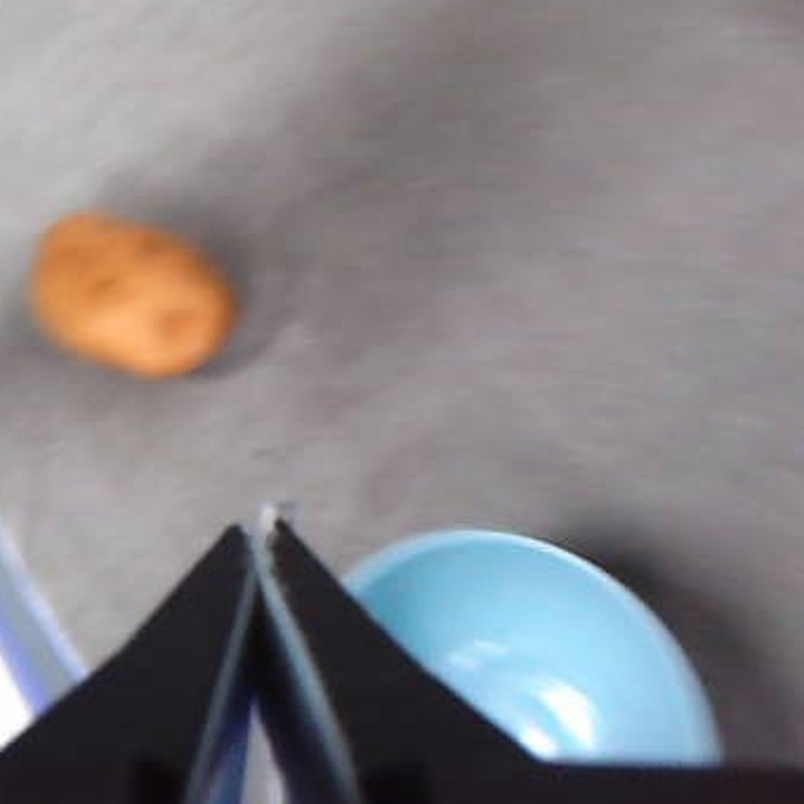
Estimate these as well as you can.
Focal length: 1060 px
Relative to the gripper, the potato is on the left.
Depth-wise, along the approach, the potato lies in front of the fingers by 0.286 m.
